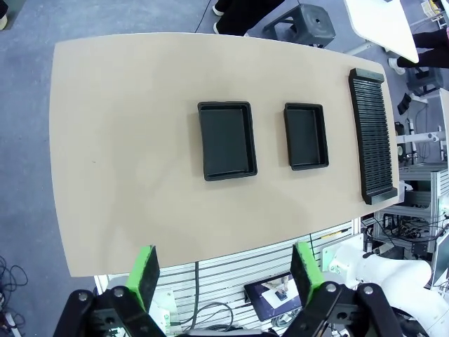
Sanity check: how long is the shallow black rectangular plastic tray @ x=225, y=121 really (cm)? Round it.
Answer: 19 cm.
I'd like to know the width of the shallow black rectangular plastic tray @ x=225, y=121. Report lengths in cm. Round it.
Answer: 13 cm.
Camera-to-shallow black rectangular plastic tray @ x=225, y=121 range (cm)? Round it.
Answer: 64 cm.
